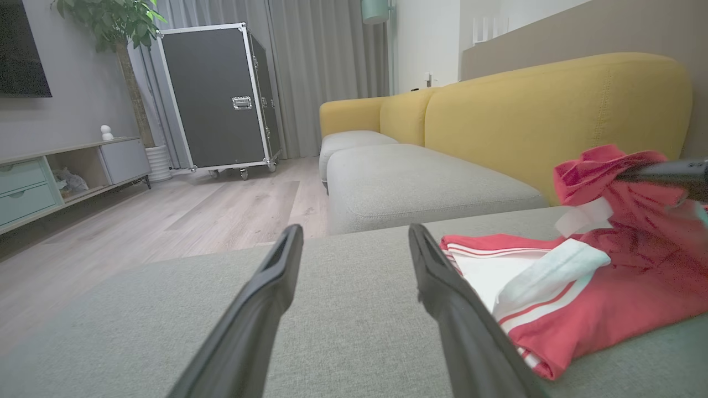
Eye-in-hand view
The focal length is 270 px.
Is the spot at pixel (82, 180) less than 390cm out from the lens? Yes.
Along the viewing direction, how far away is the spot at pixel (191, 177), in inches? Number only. 112.6
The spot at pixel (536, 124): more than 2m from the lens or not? No.
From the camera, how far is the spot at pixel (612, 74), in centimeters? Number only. 59.1
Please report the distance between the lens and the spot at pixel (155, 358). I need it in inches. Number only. 9.4
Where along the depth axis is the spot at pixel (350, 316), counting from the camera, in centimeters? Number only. 26.7
